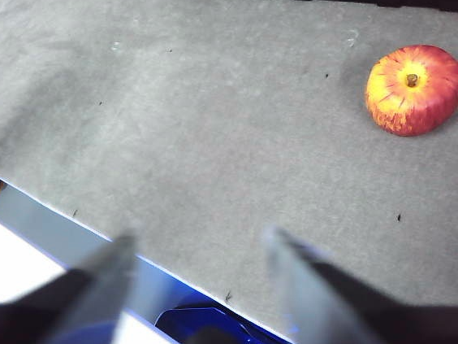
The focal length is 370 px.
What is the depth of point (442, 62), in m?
0.283
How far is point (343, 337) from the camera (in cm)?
7.9
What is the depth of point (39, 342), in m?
0.066
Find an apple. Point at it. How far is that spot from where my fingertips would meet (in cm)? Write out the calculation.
Where the fingertips would meet: pixel (204, 233), depth ≈ 13.4 cm
Apple: pixel (412, 87), depth ≈ 29.2 cm
Ahead = object depth − fingertip depth = 29.2 − 13.4 = 15.8 cm
Right of the fingertips ≈ 16.5 cm
Down from the fingertips ≈ -8.6 cm
Distance = √(ahead² + right² + down²) = √(15.8² + 16.5² + (-8.6)²) = 24.4 cm
